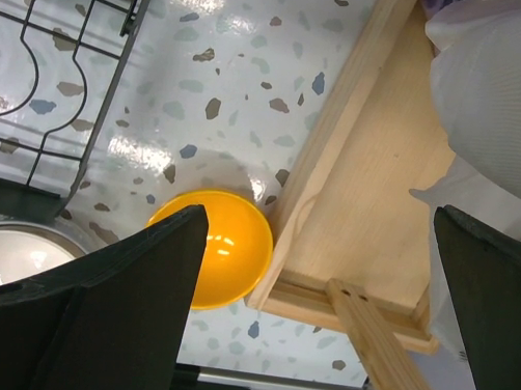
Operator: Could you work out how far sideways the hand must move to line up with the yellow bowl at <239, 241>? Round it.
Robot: 0.08 m left.
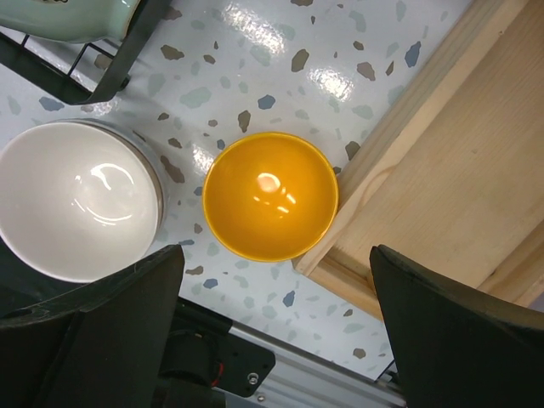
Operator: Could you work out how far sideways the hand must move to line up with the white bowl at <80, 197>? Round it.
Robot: 0.19 m left.
